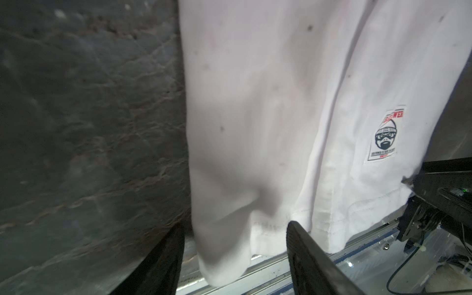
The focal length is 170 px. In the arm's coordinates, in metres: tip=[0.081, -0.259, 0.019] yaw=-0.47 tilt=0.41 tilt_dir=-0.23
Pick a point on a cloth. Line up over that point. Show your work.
Cloth: pixel (320, 83)
Spot straight below the gripper: (233, 237)
Offset right in the image ≈ 0.048 m
Offset up in the image ≈ 0.076 m
Image right, in the arm's axes = (cos(yaw), sin(yaw)) = (cos(-0.47), sin(-0.47)) = (0.892, -0.453)
Image up, in the arm's axes = (-sin(yaw), cos(yaw)) = (0.453, 0.892)
Move = offset right · image right + offset up · image up = 0.048 · (0.892, -0.453) + 0.076 · (0.453, 0.892) = (0.077, 0.046) m
New position = tip + move = (0.081, -0.259) + (0.077, 0.046) = (0.158, -0.213) m
Distance to move = √(0.077² + 0.046²) = 0.090 m
Lined up to begin with (within 0.02 m)? 0.090 ≥ 0.02, so no
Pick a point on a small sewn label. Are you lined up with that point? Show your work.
Small sewn label: pixel (382, 150)
Spot straight below the gripper: (233, 237)
Offset right in the image ≈ 0.130 m
Offset up in the image ≈ 0.027 m
Image right, in the arm's axes = (cos(yaw), sin(yaw)) = (cos(-0.47), sin(-0.47)) = (0.892, -0.453)
Image up, in the arm's axes = (-sin(yaw), cos(yaw)) = (0.453, 0.892)
Move = offset right · image right + offset up · image up = 0.130 · (0.892, -0.453) + 0.027 · (0.453, 0.892) = (0.128, -0.035) m
New position = tip + move = (0.081, -0.259) + (0.128, -0.035) = (0.209, -0.294) m
Distance to move = √(0.128² + (-0.035)²) = 0.133 m
Lined up (within 0.02 m)? 0.133 ≥ 0.02, so no
